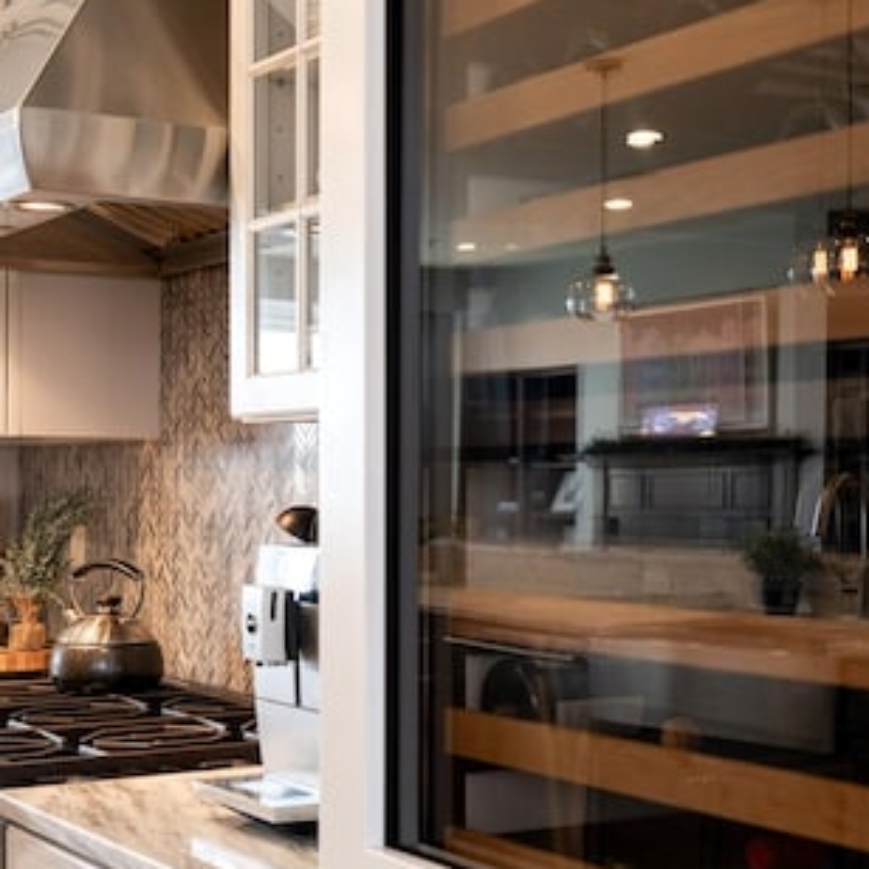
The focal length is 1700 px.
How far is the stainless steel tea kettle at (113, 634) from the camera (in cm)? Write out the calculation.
Endpoints: (106, 559), (106, 691)
Physical span ~ 24.2 cm
Apparent span = 691 - 559 = 132 px
Distance from the camera = focal length * physical span / apparent span = 1700 * 24.2 / 132 = 311.7 cm
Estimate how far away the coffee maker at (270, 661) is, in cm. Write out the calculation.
Endpoints: (282, 510), (276, 825)
Physical span ~ 37.0 cm
Apparent span = sqrt((282 - 276)**2 + (825 - 510)**2) = 315 px
Distance from the camera = focal length * physical span / apparent span = 1700 * 37.0 / 315 = 199.7 cm
